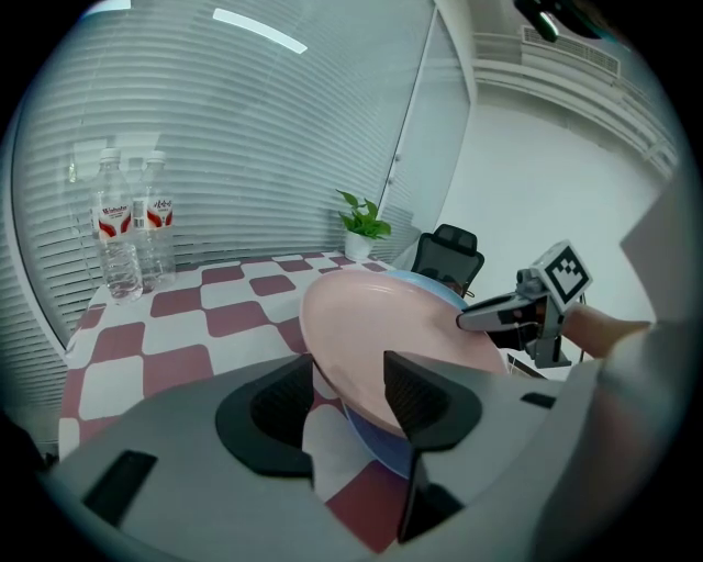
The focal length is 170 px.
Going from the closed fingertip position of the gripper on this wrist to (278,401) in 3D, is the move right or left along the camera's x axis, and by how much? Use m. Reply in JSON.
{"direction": "left", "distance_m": 0.039}

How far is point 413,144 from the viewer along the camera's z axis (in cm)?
65.2

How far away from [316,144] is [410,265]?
1172 millimetres

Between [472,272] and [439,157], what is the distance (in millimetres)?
867

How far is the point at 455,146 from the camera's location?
1.056 metres

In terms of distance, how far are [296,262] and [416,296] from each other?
33.4 cm

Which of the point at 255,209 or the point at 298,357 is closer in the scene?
the point at 298,357

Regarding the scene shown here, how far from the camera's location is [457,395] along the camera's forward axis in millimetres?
45

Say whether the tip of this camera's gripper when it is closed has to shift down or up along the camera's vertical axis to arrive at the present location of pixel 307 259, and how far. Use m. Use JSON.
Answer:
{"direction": "up", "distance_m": 0.105}

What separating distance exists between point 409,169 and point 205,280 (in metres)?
0.932

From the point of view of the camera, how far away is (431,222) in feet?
4.489

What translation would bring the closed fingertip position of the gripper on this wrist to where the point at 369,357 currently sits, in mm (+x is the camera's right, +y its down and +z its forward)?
(10, 16, 23)

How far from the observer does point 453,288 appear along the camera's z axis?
3.299 feet

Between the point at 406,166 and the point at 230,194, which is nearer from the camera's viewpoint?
the point at 230,194

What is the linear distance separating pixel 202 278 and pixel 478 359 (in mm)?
455

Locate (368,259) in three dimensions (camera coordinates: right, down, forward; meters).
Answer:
(0.075, -0.067, 0.630)

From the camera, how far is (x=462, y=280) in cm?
108.3

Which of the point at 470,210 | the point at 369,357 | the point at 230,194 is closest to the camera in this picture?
the point at 369,357

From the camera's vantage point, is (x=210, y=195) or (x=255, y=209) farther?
(x=255, y=209)

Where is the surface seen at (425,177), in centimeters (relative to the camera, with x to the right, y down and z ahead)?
(48.7, -63.4, 90.4)

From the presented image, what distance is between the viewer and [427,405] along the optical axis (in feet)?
0.181

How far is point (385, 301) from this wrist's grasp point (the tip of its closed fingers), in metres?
0.096

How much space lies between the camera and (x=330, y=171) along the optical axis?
463mm

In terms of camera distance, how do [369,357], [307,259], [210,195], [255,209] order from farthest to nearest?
[307,259] > [255,209] > [210,195] > [369,357]

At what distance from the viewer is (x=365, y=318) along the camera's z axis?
16.2 cm

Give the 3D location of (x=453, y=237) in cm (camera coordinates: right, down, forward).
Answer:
(79.6, -30.1, 112.7)

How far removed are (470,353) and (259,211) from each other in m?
0.494
